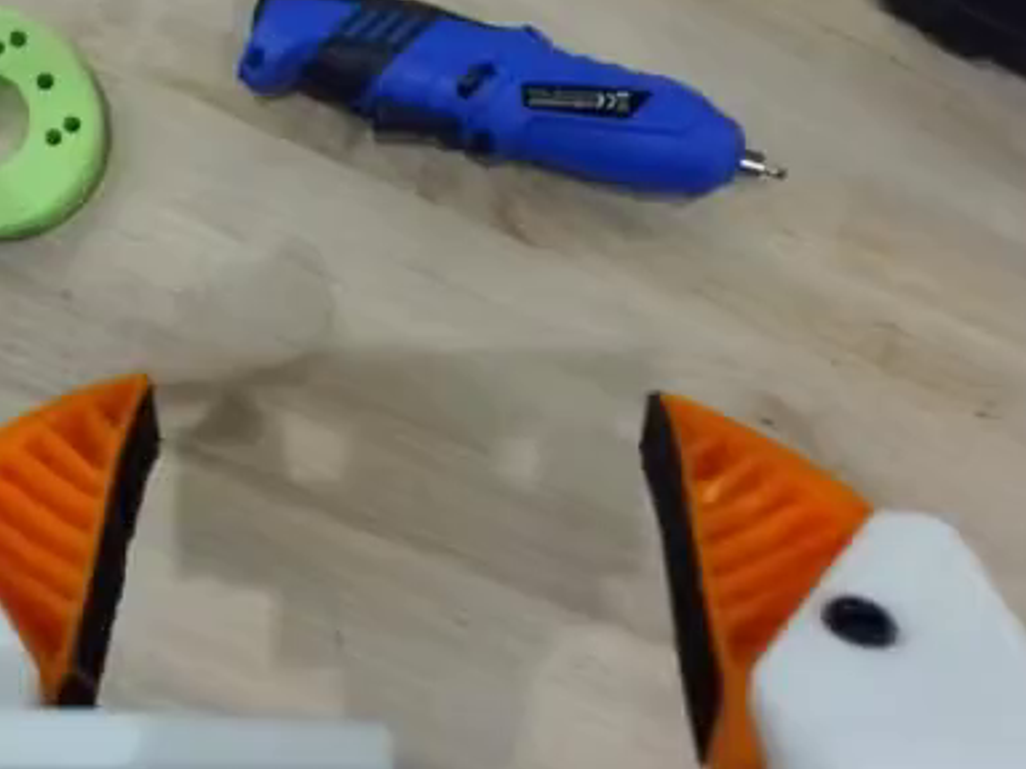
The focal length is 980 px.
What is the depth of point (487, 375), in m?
0.410
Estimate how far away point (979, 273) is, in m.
0.443
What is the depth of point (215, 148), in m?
0.399
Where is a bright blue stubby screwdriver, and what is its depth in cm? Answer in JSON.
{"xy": [458, 81], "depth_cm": 37.3}
